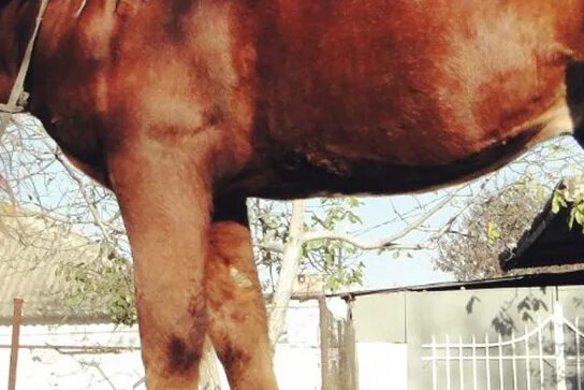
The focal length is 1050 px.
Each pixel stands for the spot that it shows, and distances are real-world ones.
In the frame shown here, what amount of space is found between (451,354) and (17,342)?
6.33 meters

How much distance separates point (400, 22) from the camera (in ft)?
10.5

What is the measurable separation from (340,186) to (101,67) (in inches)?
35.4

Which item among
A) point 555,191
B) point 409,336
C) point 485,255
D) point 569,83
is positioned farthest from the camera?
point 485,255

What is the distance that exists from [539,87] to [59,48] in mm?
1652

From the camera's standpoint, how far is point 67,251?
49.0ft

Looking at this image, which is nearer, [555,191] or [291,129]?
[291,129]

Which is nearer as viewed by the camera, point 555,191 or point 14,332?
point 555,191

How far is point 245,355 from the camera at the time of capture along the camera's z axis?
3821 mm

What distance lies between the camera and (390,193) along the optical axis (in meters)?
3.61

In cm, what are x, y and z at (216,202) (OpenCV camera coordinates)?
(-27, 3, 382)

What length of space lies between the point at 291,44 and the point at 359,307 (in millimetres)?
15737

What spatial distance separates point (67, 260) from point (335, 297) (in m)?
5.98

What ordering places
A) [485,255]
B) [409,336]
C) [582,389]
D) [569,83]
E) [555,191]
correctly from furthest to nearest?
[485,255] > [409,336] > [582,389] > [555,191] > [569,83]

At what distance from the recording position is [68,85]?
11.9 ft

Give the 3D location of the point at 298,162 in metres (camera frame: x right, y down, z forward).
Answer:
(0.02, -0.11, 3.51)

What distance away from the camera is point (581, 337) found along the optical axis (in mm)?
14824

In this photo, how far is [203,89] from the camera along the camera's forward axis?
11.3 feet

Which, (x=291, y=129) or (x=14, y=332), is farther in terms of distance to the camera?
(x=14, y=332)

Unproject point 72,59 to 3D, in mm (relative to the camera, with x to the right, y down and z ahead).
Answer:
(-751, -464, 3640)

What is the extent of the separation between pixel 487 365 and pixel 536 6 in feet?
42.2

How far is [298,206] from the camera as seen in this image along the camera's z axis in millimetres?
13297

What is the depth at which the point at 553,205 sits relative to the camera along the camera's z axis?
1216 centimetres
